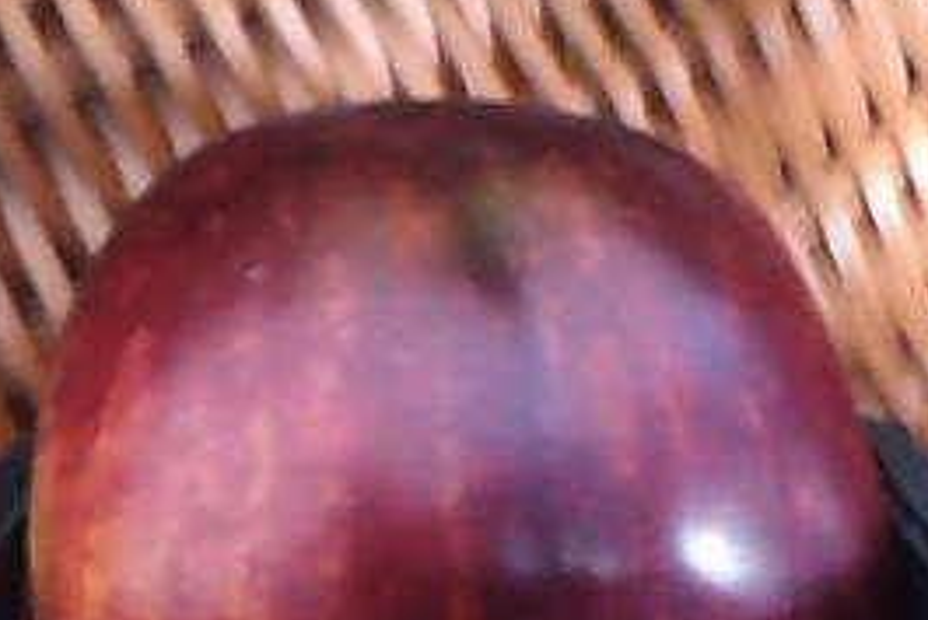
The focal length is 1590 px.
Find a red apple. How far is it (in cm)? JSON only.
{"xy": [467, 597], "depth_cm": 8.0}
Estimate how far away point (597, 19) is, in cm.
15.5
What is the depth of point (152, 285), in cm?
9.6
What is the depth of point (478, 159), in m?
0.100
